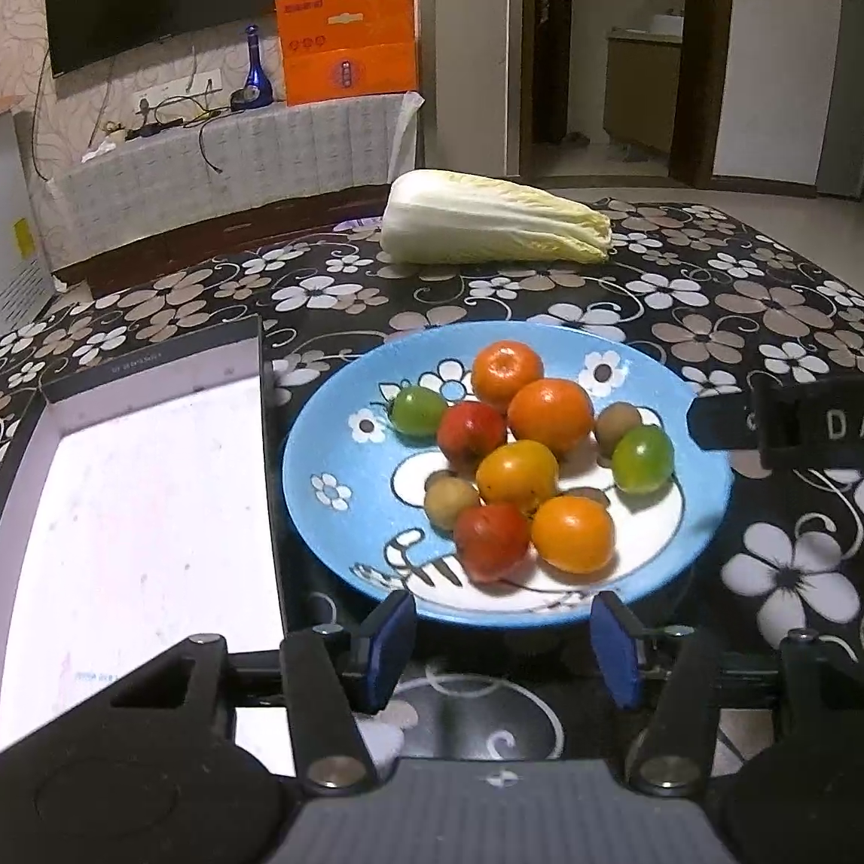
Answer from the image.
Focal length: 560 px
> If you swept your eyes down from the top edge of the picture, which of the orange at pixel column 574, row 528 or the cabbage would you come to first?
the cabbage
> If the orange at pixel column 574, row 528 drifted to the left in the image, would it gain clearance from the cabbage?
no
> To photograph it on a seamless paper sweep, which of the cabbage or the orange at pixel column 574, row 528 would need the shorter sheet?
the orange
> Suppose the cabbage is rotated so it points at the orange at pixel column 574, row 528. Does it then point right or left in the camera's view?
right
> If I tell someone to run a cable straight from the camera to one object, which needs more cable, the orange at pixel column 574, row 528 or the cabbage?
the cabbage
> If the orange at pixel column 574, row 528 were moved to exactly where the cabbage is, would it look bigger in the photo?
no
